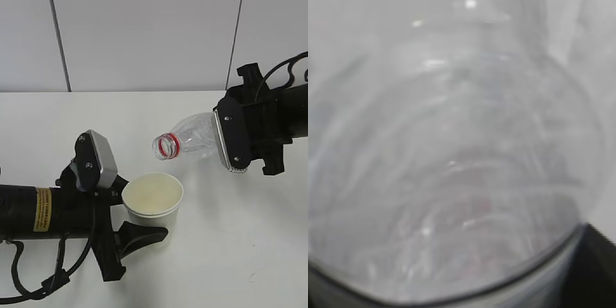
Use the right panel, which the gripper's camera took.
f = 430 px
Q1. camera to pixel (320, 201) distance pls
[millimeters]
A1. It's 213 millimeters away.

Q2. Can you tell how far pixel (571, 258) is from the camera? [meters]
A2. I'd say 0.093 meters.

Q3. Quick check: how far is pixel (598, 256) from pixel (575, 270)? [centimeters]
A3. Roughly 0.6 centimeters.

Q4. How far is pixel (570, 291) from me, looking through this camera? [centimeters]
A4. Approximately 9.4 centimeters.

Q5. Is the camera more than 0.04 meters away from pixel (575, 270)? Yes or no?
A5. yes

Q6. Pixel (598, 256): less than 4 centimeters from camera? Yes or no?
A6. no

